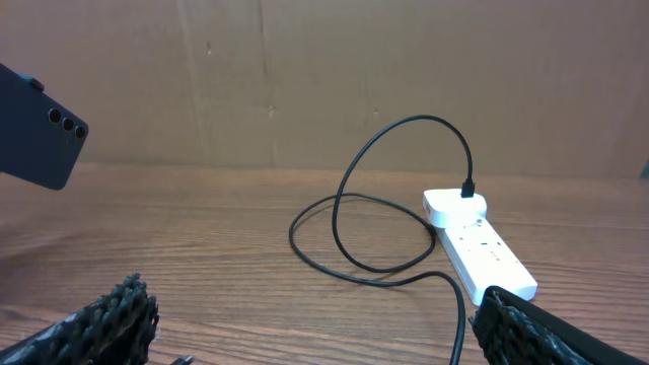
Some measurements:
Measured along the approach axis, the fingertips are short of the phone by 21.1 centimetres.
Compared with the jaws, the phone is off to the left.
